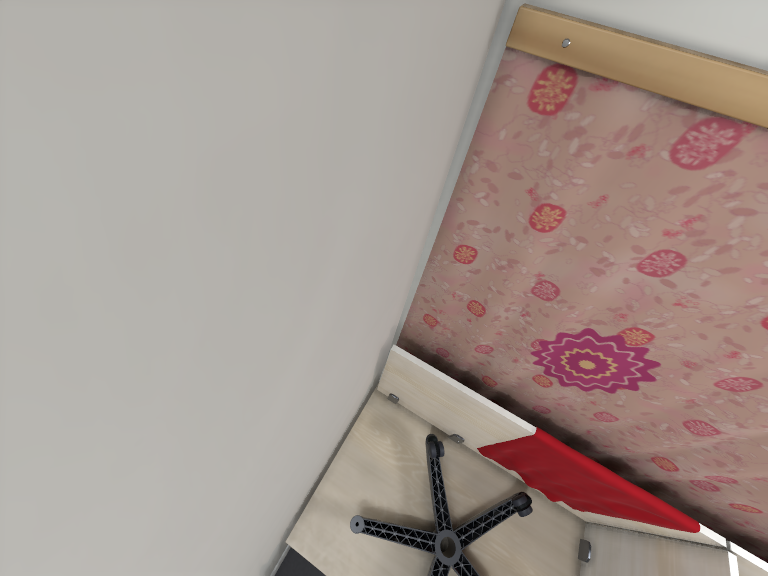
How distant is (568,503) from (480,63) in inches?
52.43

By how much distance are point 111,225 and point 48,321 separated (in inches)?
1.29

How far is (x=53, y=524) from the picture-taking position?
0.388 feet

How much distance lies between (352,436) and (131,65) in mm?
1240

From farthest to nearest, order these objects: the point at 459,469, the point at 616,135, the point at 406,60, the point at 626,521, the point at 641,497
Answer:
1. the point at 459,469
2. the point at 626,521
3. the point at 641,497
4. the point at 616,135
5. the point at 406,60

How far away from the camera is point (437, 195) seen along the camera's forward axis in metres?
0.50

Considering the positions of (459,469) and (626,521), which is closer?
(626,521)

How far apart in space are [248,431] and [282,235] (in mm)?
197

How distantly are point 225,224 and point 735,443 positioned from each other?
988 millimetres

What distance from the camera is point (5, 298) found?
0.237 ft

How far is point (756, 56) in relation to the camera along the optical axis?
259 mm

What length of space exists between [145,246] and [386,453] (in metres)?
1.21

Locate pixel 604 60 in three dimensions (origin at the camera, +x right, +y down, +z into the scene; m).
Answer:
(0.228, -0.235, 0.294)

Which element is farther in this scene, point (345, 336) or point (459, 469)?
point (459, 469)

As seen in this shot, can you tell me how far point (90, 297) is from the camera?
8.9 cm

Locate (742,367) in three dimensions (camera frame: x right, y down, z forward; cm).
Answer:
(57.8, 12.8, 45.8)

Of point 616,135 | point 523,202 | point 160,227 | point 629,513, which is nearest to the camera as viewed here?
point 160,227

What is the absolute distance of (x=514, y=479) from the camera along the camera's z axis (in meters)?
1.11

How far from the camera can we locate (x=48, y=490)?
0.357 feet

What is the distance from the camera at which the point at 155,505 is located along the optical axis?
0.590ft

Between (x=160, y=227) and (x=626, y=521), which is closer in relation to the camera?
(x=160, y=227)

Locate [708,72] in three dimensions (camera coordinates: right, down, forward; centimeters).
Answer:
(30.4, -20.2, 26.6)

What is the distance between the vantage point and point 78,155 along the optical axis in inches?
2.81
